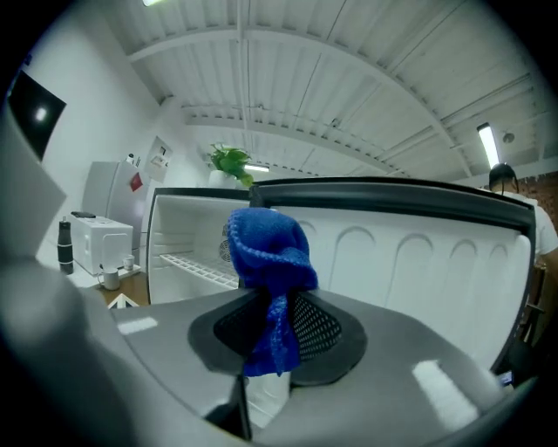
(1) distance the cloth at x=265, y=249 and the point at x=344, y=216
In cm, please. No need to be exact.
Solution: 9 cm
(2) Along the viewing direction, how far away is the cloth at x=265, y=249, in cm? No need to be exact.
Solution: 9 cm
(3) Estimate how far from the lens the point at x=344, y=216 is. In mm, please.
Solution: 131 mm
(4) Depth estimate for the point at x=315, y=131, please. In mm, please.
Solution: 2035 mm
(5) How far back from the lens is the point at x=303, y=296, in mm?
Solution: 83 mm
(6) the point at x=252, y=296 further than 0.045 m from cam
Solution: yep
